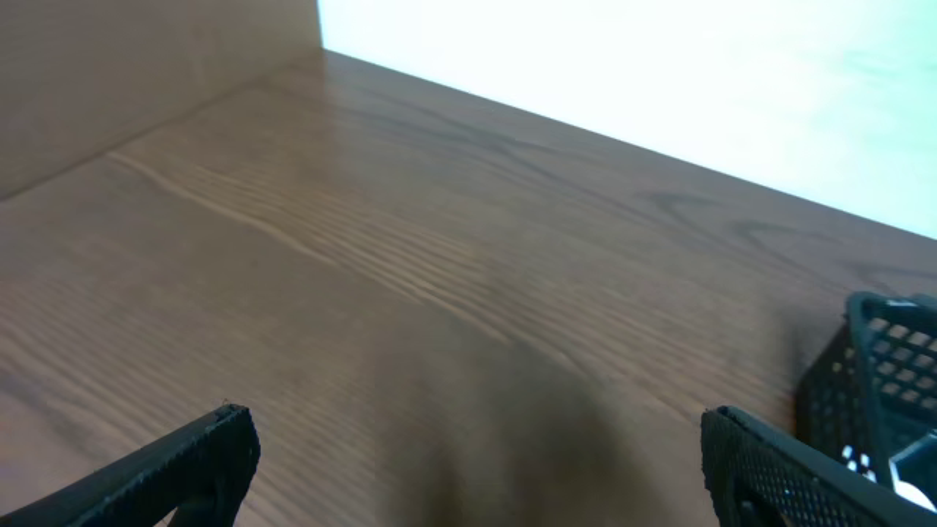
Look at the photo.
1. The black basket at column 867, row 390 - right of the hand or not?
yes
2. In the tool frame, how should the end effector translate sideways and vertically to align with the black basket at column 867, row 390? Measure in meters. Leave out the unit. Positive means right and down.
(0.222, 0.107)
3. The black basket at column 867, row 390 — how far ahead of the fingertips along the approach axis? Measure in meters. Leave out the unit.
0.136
